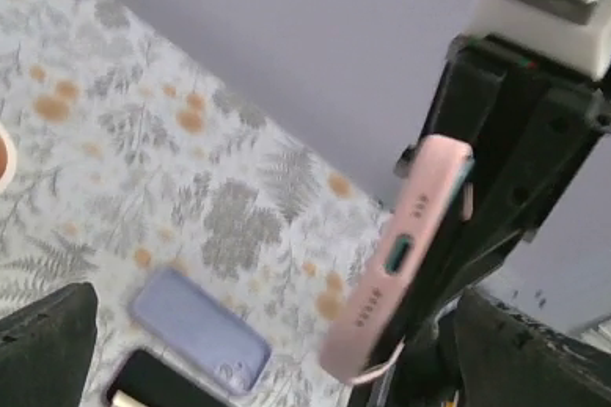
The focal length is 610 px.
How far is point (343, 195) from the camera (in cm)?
89.9
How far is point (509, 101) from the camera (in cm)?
25.6
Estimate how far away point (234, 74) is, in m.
0.932
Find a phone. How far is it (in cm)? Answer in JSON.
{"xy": [156, 398], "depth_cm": 56.7}
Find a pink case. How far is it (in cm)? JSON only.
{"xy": [439, 170], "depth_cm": 16.7}
